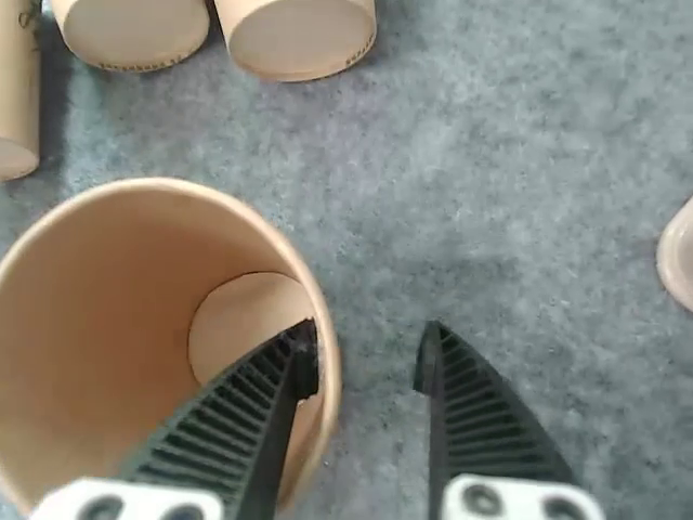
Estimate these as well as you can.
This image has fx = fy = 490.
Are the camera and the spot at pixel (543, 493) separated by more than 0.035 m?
yes
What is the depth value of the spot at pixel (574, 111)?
0.194 m
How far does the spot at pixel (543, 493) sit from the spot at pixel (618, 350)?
0.118 m
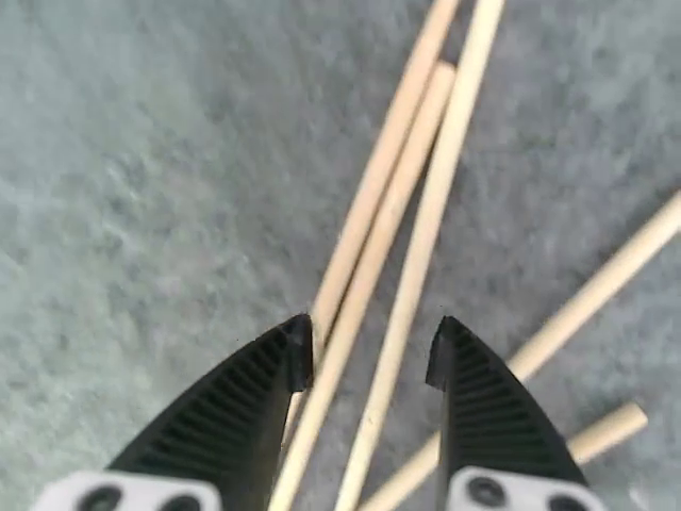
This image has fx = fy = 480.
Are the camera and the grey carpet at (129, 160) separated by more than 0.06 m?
yes
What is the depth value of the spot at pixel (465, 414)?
0.093 m
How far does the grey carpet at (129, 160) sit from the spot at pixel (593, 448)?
0.149 m
